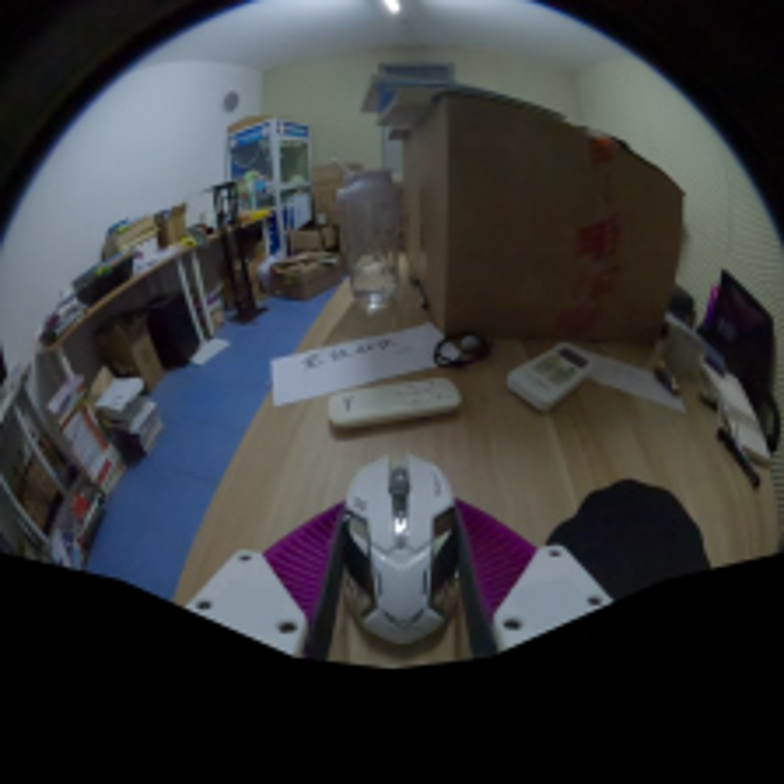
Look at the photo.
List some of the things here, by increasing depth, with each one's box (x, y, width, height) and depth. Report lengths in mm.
1. white remote control: [329, 378, 133, 49]; 273 mm
2. large cardboard box: [402, 91, 280, 252]; 279 mm
3. white remote control: [508, 343, 84, 67]; 299 mm
4. white paper sheet: [581, 350, 105, 63]; 304 mm
5. white paper sheet: [273, 322, 168, 84]; 353 mm
6. clear glass vase: [336, 172, 66, 140]; 361 mm
7. large cardboard box: [154, 203, 32, 45]; 1487 mm
8. metal shelving unit: [228, 119, 84, 137]; 2218 mm
9. large cardboard box: [270, 252, 73, 49]; 2318 mm
10. large cardboard box: [290, 224, 50, 28]; 2695 mm

